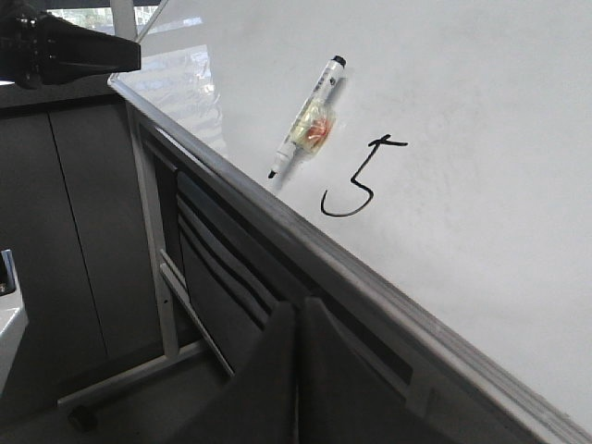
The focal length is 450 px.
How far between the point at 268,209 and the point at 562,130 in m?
0.243

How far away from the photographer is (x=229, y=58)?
1.952 ft

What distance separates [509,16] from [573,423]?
28.1cm

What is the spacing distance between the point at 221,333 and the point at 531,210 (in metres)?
0.606

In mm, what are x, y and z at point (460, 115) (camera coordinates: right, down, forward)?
(120, -72, 340)

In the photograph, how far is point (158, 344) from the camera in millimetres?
1254

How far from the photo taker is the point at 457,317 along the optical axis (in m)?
0.281

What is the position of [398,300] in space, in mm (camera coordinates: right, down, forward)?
(67, 60, 309)

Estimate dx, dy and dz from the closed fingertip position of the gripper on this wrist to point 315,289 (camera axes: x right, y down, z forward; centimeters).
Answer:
(1.6, 4.7, 34.2)

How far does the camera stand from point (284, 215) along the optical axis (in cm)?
40.9

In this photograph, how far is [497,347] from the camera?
26.1cm

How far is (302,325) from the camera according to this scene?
97 mm

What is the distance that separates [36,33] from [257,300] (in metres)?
0.384

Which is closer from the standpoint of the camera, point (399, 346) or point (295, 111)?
point (399, 346)

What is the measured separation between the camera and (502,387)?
0.250m

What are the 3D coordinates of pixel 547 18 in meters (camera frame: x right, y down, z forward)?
(0.176, -0.138, 0.325)

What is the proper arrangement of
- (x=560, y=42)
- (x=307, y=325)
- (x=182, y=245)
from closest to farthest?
(x=307, y=325), (x=560, y=42), (x=182, y=245)

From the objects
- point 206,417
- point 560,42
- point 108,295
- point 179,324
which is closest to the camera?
point 206,417

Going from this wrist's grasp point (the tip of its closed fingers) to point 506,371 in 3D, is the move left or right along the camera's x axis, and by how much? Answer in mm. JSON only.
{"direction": "right", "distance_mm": 114}

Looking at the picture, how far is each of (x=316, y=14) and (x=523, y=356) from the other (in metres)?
0.407

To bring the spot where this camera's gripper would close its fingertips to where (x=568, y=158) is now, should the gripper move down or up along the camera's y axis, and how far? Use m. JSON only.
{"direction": "up", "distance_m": 0.065}

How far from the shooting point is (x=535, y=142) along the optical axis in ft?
0.970

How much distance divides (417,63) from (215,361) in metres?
1.179

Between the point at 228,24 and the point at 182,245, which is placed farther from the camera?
the point at 182,245

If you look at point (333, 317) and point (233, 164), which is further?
point (233, 164)

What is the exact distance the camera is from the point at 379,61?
0.415 meters

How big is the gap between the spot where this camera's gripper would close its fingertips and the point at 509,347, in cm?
18.8
